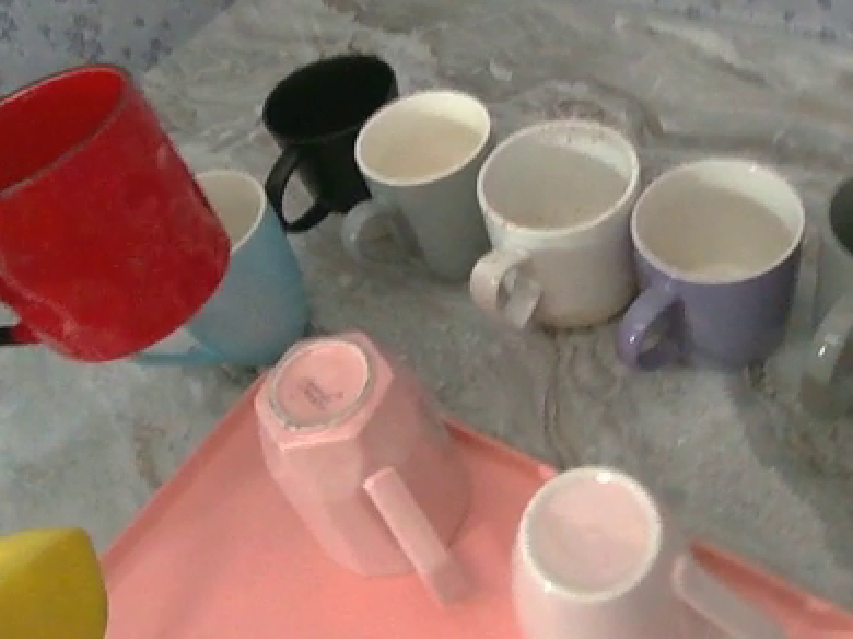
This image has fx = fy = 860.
### Direction in the image for moving the pink mug at x=361, y=447 to the white mug at x=611, y=591? Answer up or down.
down

### Which horizontal direction does the white mug at x=611, y=591 take toward the pink mug at x=361, y=447 in this image, right or left?
left

### Is the pink mug at x=361, y=447 narrow enough to fit in a gripper that opens to 0.04 m? Return a boolean.
False

